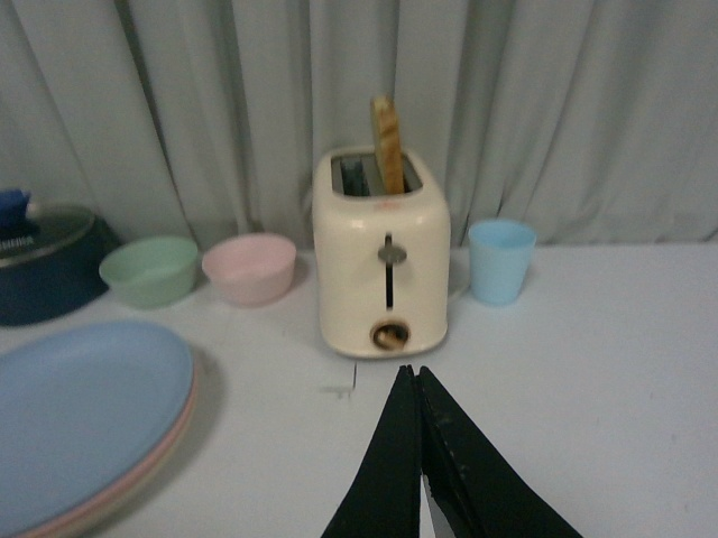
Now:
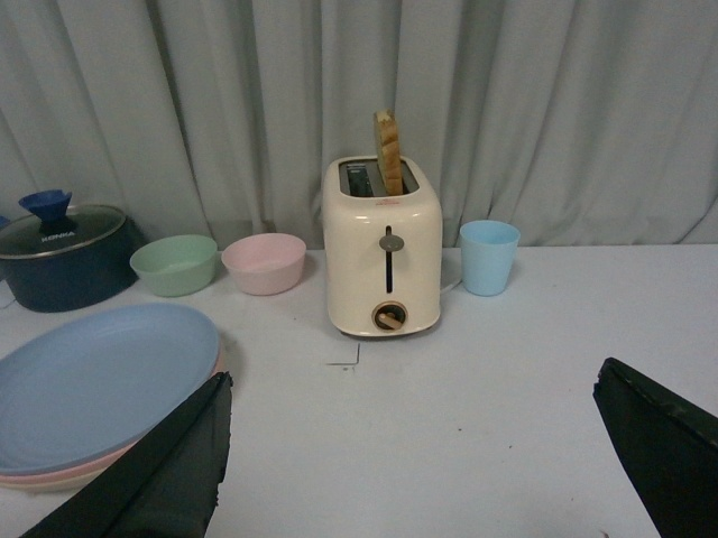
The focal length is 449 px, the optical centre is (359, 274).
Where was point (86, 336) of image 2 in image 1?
[45, 358]
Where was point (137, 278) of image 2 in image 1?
[107, 288]
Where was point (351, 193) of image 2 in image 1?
[345, 192]
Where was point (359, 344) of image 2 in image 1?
[356, 365]
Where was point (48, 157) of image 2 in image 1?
[5, 152]
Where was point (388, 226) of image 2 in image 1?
[388, 235]
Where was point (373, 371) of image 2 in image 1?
[371, 398]
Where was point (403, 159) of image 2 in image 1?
[404, 153]
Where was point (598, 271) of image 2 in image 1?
[620, 275]
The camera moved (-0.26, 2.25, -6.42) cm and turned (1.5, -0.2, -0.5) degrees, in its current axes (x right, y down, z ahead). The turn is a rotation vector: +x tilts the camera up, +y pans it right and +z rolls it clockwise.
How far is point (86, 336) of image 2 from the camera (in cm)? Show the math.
In image 1: (45, 358)
Lens distortion: small
Corrected for the turn = (45, 358) rotated by (-1.5, 0.2, 0.5) degrees = (45, 367)
Shift in x = 45 − 86 = -41 px
Pixels from centre = 45 − 359 = -314 px
Depth = (focal length × move right − pixels from centre × move ahead) ÷ shift = (449 × (-0.26) − (-314) × (-6.42)) ÷ (-41) = (-116.74 − 2015.88) ÷ (-41) = -2132.62 ÷ (-41) = 52.0 cm
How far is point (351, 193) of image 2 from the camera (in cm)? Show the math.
In image 1: (345, 192)
Lens distortion: small
Corrected for the turn = (345, 192) rotated by (-1.5, 0.2, 0.5) degrees = (347, 204)
Shift in y = 204 − 193 = 11 px
Pixels from centre = 204 − 274 = -70 px
Depth = (focal length × move down − pixels from centre × move ahead) ÷ shift = (449 × 2.25 − (-70) × (-6.42)) ÷ 11 = (1010.25 − 449.4) ÷ 11 = 560.85 ÷ 11 = 51.0 cm
